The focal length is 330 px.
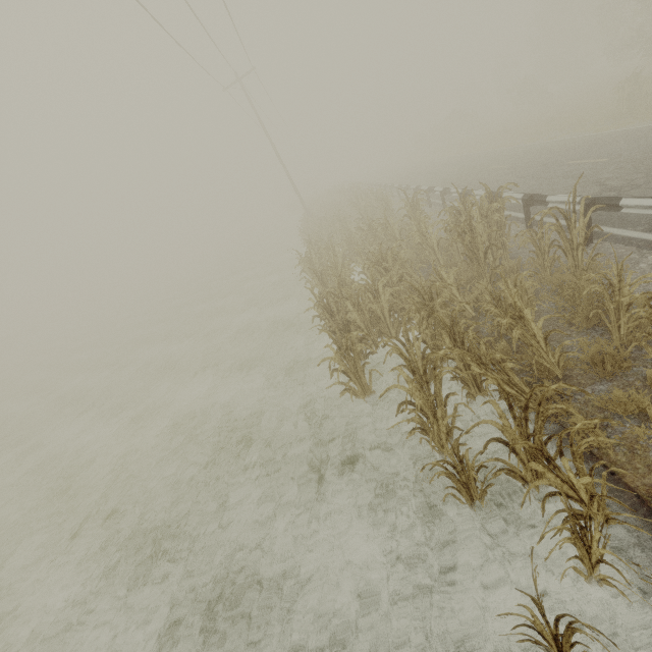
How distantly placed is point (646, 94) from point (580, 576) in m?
21.4

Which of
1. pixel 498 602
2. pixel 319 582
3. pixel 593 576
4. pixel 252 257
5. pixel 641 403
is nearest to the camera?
pixel 593 576

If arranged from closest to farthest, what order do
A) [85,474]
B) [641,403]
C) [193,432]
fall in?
[641,403] < [193,432] < [85,474]

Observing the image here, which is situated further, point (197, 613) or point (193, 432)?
point (193, 432)

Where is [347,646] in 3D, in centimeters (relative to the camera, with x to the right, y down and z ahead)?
(23, 333, 339)

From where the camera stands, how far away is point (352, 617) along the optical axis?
141 inches

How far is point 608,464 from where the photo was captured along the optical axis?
3.50 m

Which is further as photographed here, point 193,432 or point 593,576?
point 193,432

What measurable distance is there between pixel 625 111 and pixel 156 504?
80.5 ft

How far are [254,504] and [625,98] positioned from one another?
23.3 meters

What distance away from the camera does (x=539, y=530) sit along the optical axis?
352 cm

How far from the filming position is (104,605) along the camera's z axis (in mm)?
5109

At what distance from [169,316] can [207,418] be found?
17359 millimetres

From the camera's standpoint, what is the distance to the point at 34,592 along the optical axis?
6000mm

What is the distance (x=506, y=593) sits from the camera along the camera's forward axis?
126 inches

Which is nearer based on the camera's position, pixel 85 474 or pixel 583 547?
pixel 583 547

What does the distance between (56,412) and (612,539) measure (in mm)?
19634

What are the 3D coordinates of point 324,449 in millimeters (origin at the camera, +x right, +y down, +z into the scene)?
(-28, 2245, 5914)

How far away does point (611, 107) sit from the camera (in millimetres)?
18281

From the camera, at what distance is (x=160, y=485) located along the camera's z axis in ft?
23.4

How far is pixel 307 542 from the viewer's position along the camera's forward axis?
14.9 feet
